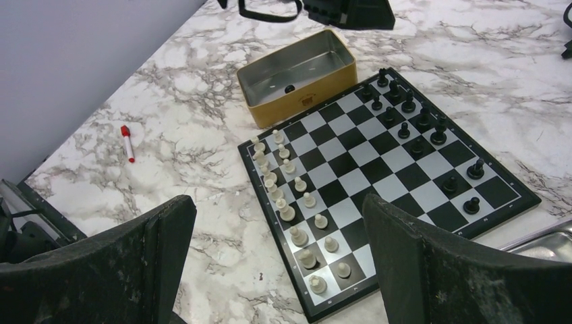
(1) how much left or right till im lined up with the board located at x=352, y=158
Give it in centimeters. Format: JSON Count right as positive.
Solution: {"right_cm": 9}
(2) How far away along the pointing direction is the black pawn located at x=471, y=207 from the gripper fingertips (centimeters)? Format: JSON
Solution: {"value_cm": 9}
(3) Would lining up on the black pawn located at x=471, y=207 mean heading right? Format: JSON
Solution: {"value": true}
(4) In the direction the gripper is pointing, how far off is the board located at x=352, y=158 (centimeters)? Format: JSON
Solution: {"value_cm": 18}
